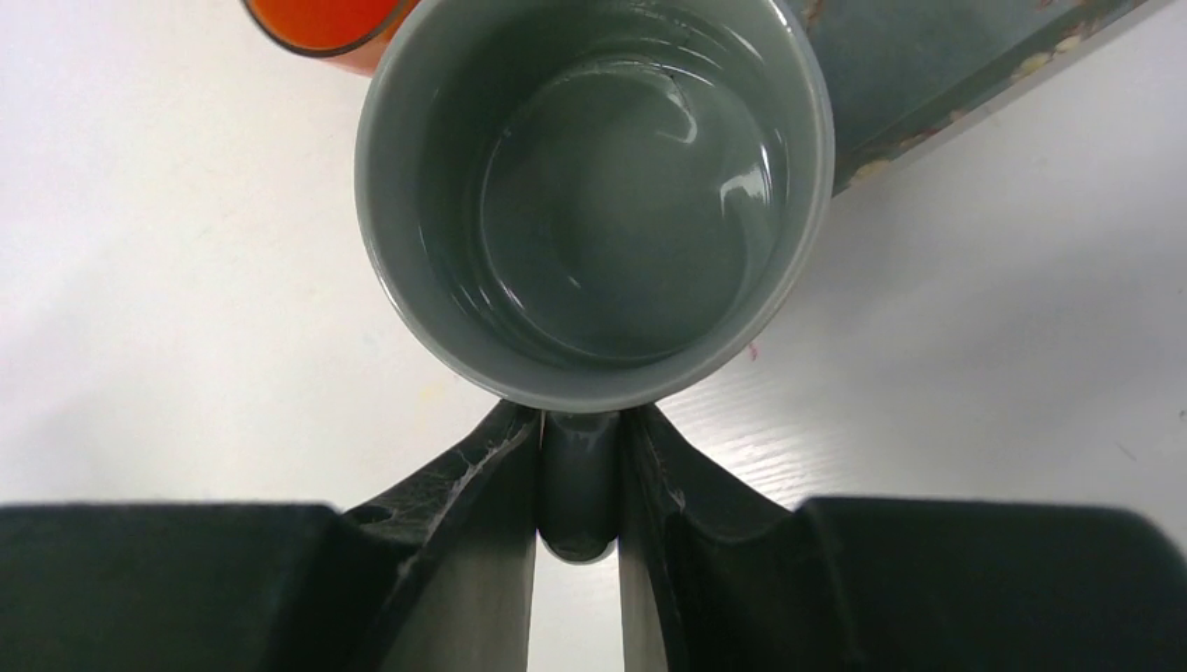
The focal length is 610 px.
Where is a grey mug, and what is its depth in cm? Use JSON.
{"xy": [596, 195], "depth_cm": 13.9}
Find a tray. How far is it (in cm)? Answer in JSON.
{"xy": [953, 70], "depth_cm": 19.7}
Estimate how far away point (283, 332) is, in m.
0.332
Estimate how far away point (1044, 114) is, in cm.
19.2
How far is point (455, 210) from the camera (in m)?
0.135
